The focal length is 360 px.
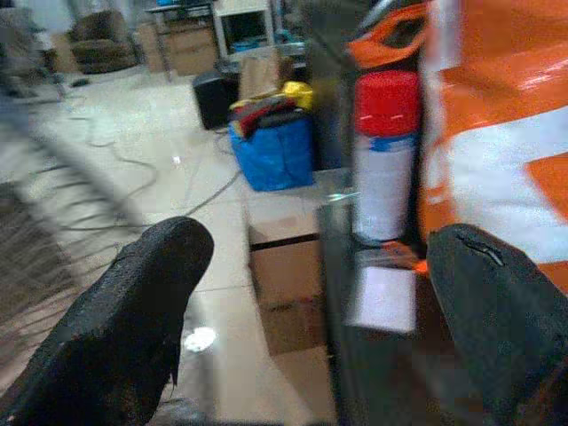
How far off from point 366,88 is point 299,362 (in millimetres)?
726

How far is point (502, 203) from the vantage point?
269 millimetres

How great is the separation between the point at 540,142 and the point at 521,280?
21.9cm

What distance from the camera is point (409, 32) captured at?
0.334m

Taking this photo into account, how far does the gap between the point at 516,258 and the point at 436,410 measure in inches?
10.43

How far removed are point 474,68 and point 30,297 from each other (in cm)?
43.0

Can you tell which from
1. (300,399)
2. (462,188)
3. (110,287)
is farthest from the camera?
(300,399)

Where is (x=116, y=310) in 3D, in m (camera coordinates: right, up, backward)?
(-0.029, -0.016, -0.061)

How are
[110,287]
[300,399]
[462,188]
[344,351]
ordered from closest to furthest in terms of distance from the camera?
[110,287] → [462,188] → [344,351] → [300,399]

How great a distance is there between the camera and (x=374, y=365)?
1.041ft

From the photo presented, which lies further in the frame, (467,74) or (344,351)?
(344,351)

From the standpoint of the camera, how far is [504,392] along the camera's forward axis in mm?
66

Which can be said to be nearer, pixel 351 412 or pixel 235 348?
pixel 351 412

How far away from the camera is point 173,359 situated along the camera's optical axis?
0.074 m

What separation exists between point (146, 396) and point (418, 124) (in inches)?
14.26

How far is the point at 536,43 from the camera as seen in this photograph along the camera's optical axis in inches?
8.70

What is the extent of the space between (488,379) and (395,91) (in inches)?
11.71

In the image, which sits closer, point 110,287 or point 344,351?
point 110,287

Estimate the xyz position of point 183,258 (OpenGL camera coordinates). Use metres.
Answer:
(-0.025, -0.010, -0.085)

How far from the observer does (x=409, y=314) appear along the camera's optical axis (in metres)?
0.346

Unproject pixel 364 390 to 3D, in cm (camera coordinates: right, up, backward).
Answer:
(6.6, -14.7, -30.1)

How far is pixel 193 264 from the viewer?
0.089m

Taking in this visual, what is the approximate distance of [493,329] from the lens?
7.1 centimetres
